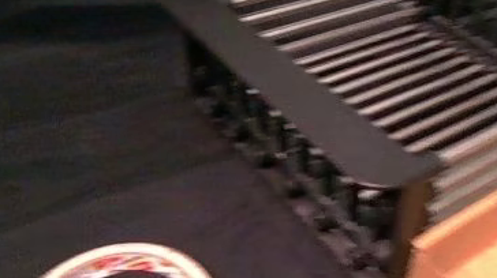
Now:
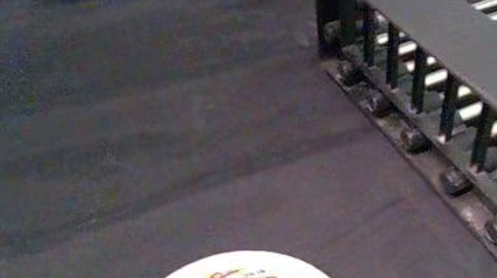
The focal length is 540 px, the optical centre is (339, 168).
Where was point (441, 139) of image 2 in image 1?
[282, 156]
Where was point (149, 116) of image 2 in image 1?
[43, 145]
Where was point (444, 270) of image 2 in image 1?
[280, 251]
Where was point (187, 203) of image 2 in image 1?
[77, 212]
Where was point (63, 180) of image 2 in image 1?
out of view
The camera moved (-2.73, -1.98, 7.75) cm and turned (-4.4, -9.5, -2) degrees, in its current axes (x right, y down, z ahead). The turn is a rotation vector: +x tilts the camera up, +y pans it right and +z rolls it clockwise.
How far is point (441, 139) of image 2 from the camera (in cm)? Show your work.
Same point in image 1: (282, 156)
Lens distortion: small
Without the rotation = (282, 156) rotated by (4.4, 9.5, 2) degrees = (373, 114)
Disparity in x = 373 − 441 = -68 px
Pixels from centre = 373 − 339 = 34 px
Depth = (focal length × move right − pixels from centre × move ahead) ÷ disparity = (540 × (-2.73) − 34 × 7.75) ÷ (-68) = (-1474.2 − 263.5) ÷ (-68) = -1737.7 ÷ (-68) = 25.6 cm
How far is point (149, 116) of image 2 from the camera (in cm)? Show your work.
Same point in image 1: (43, 145)
Lens distortion: small
Without the rotation = (43, 145) rotated by (4.4, 9.5, 2) degrees = (151, 98)
Disparity in y = 98 − 116 = -18 px
Pixels from centre = 98 − 168 = -70 px
Depth = (focal length × move down − pixels from centre × move ahead) ÷ disparity = (540 × (-1.98) − (-70) × 7.75) ÷ (-18) = (-1069.2 − (-542.5)) ÷ (-18) = -526.7 ÷ (-18) = 29.3 cm
